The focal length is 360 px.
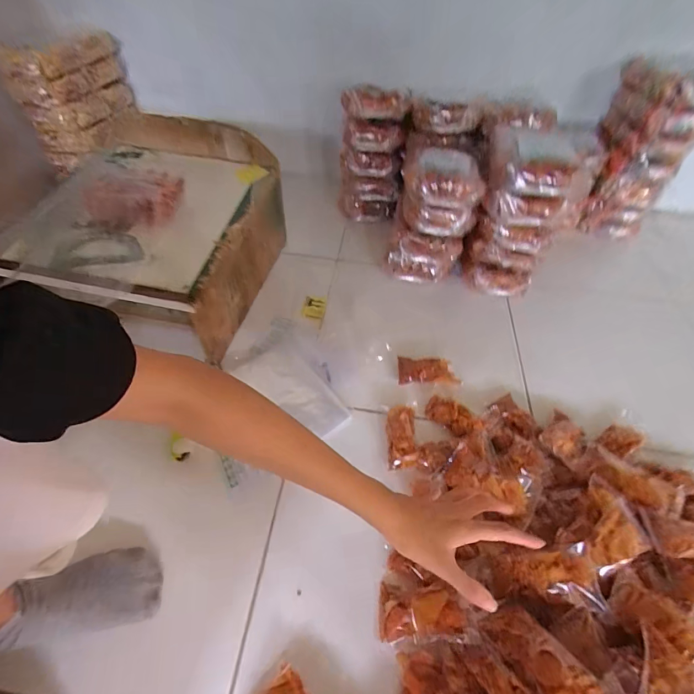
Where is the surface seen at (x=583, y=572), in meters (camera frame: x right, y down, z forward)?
(0.264, 0.252, 0.396)

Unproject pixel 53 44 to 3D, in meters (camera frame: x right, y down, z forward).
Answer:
(-0.646, -0.665, 0.782)

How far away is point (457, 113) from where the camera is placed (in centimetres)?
80.8

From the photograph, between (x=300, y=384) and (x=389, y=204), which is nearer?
(x=300, y=384)

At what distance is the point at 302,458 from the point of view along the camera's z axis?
301mm

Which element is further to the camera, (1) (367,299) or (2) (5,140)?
(2) (5,140)

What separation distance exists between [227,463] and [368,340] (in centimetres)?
32.3

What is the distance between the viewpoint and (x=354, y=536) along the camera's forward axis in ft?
1.61

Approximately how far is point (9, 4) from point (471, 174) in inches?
40.16

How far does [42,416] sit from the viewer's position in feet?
0.68

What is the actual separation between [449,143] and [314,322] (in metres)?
0.55

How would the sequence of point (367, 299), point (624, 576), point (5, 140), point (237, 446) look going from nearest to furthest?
point (237, 446), point (624, 576), point (367, 299), point (5, 140)

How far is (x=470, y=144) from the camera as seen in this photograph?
0.84m

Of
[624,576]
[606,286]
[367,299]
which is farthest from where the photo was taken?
[606,286]

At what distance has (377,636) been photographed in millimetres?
420

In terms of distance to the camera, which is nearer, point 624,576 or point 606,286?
point 624,576

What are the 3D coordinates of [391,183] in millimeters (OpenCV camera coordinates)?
(115, -423, 918)

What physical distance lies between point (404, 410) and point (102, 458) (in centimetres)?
45.2

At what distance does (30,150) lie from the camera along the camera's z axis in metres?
0.97

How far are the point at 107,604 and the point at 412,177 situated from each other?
80.1 centimetres

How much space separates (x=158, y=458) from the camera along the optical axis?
52.9cm

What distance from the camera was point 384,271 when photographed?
2.749 ft

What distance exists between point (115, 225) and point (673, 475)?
982 millimetres
